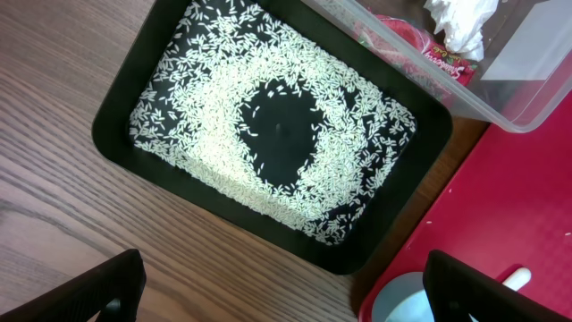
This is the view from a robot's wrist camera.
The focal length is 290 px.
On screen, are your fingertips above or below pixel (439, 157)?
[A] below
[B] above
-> A
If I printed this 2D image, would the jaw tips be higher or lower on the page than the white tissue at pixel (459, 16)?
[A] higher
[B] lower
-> B
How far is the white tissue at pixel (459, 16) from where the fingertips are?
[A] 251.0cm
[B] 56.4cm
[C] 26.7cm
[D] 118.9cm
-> C
